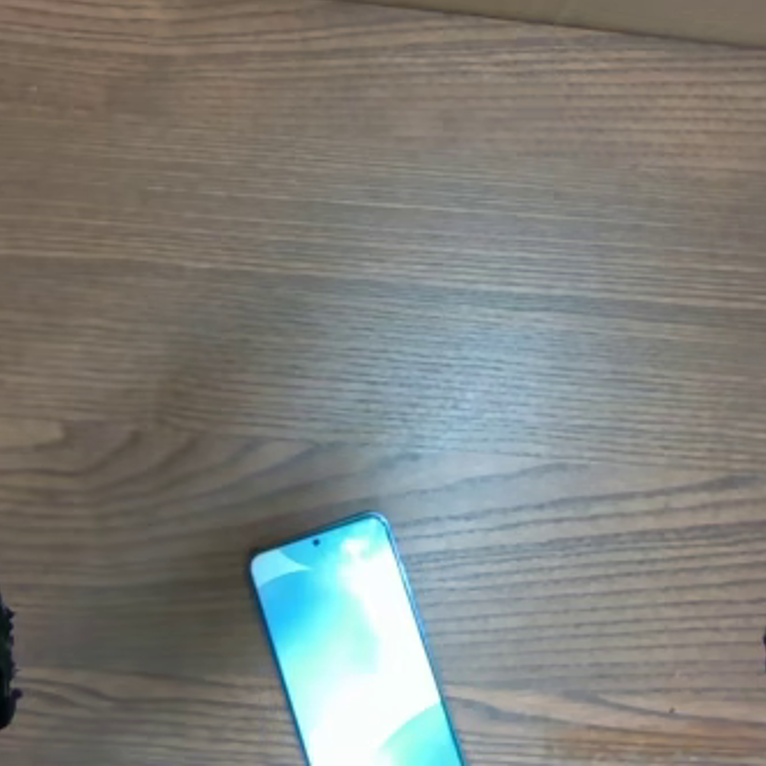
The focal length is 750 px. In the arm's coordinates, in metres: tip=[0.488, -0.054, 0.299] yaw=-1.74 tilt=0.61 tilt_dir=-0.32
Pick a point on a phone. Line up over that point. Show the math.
Phone: at (354, 654)
Where the gripper would land: (307, 502)
Error right in the image ~ 0.025 m
Error up in the image ~ -0.076 m
Image right, in the arm's axes = (cos(yaw), sin(yaw)) = (cos(-1.74), sin(-1.74)) = (-0.168, -0.986)
Image up, in the arm's axes = (-sin(yaw), cos(yaw)) = (0.986, -0.168)
Move = error right * image right + error up * image up = 0.025 * (-0.168, -0.986) + (-0.076) * (0.986, -0.168) = (-0.079, -0.012) m
Target = tip + move = (0.488, -0.054) + (-0.079, -0.012) = (0.409, -0.066) m
Distance to move = sqrt((-0.079)**2 + (-0.012)**2) = 0.080 m
Lined up before moving (within 0.02 m)? 0.080 >= 0.02, so no
